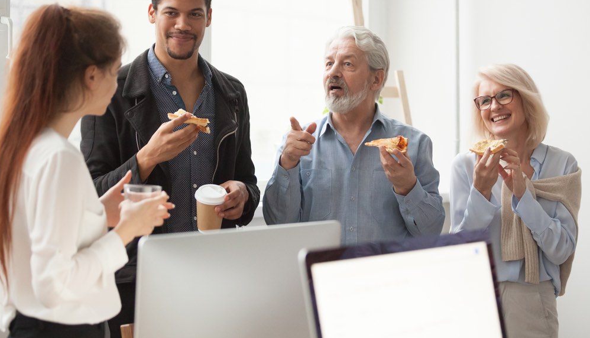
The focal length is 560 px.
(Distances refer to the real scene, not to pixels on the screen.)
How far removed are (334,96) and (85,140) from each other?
907mm

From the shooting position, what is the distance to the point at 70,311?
981 millimetres

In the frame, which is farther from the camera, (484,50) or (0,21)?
(484,50)

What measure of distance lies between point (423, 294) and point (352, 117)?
1.35 m

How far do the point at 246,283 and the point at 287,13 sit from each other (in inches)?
113

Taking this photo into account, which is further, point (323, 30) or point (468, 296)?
point (323, 30)

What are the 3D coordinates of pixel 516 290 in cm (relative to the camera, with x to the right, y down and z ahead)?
(76, 42, 194)

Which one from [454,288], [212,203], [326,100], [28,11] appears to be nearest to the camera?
[454,288]

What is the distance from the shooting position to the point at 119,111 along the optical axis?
1.91 m

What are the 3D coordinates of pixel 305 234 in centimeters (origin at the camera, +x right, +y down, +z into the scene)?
(2, 12, 101)

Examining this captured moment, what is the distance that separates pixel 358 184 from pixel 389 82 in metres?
2.10

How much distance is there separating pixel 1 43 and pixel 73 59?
1.72 meters

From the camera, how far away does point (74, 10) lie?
3.54ft

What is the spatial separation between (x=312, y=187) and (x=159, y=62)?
719mm

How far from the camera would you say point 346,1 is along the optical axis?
3819mm

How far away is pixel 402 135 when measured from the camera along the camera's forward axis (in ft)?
7.15

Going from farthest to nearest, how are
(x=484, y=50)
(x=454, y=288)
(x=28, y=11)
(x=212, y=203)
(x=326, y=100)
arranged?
1. (x=484, y=50)
2. (x=28, y=11)
3. (x=326, y=100)
4. (x=212, y=203)
5. (x=454, y=288)

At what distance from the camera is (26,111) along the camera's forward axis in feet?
3.30

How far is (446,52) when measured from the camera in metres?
3.65

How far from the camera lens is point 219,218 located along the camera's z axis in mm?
1767

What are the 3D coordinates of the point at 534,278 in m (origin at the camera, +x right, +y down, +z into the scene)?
(0.82, 0.37, 1.92)

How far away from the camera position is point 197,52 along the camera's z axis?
2.09 metres

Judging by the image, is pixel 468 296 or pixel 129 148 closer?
pixel 468 296
